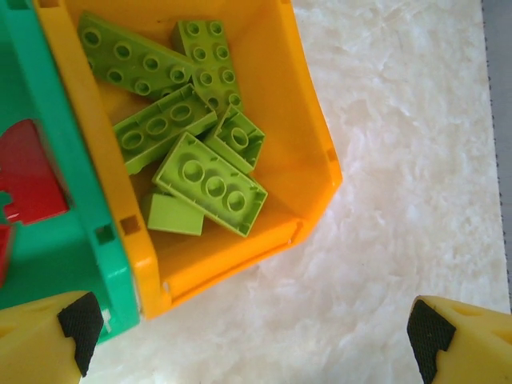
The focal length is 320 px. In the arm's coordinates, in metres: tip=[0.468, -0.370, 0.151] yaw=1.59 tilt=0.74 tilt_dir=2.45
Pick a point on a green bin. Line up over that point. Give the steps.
Green bin: pixel (77, 192)
Spot straight below the gripper: (170, 270)
Error right in the image: about -0.046 m
Error up in the image: about 0.037 m
Image right, in the arm's axes = (cos(yaw), sin(yaw)) = (cos(1.59), sin(1.59)) = (-0.019, 1.000)
Image up, in the arm's axes = (-sin(yaw), cos(yaw)) = (-1.000, -0.019)
Move = error right * image right + error up * image up = -0.046 * (-0.019, 1.000) + 0.037 * (-1.000, -0.019) = (-0.036, -0.047) m
New position = tip + move = (0.468, -0.370) + (-0.036, -0.047) = (0.432, -0.417) m
Length of the move = sqrt((-0.036)^2 + (-0.047)^2) = 0.059 m
Lined up before the move (within 0.02 m)? 0.059 >= 0.02, so no
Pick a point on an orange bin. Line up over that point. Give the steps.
Orange bin: pixel (315, 135)
Spot straight below the gripper: (170, 270)
Error right in the image: about 0.069 m
Error up in the image: about 0.075 m
Image right, in the arm's axes = (cos(yaw), sin(yaw)) = (cos(1.59), sin(1.59)) = (-0.019, 1.000)
Image up, in the arm's axes = (-sin(yaw), cos(yaw)) = (-1.000, -0.019)
Move = error right * image right + error up * image up = 0.069 * (-0.019, 1.000) + 0.075 * (-1.000, -0.019) = (-0.076, 0.068) m
New position = tip + move = (0.468, -0.370) + (-0.076, 0.068) = (0.392, -0.302) m
Length of the move = sqrt((-0.076)^2 + 0.068^2) = 0.102 m
Lined up before the move (within 0.02 m)? 0.102 >= 0.02, so no
